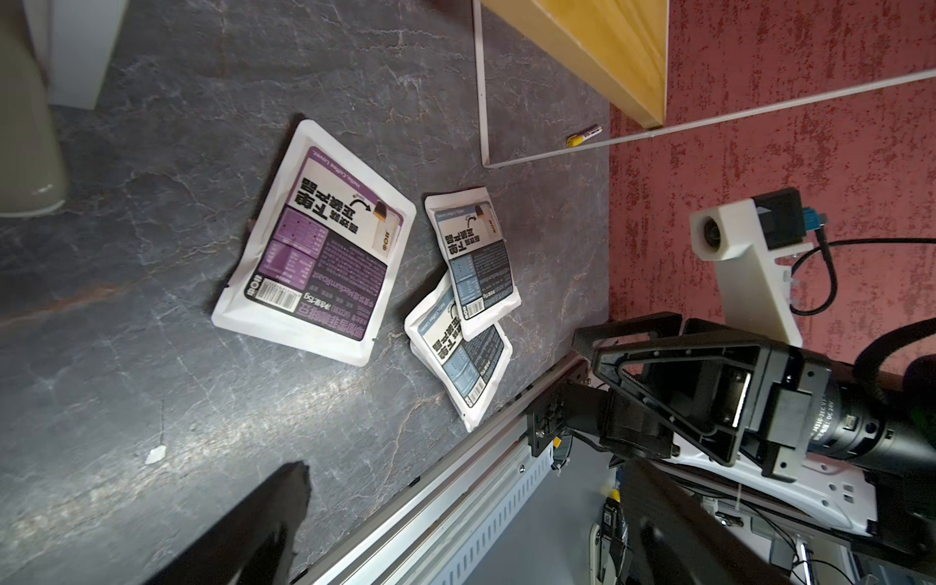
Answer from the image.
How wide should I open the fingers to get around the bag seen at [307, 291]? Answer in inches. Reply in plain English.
The width across the bag seen at [307, 291] works out to 3.6 inches.
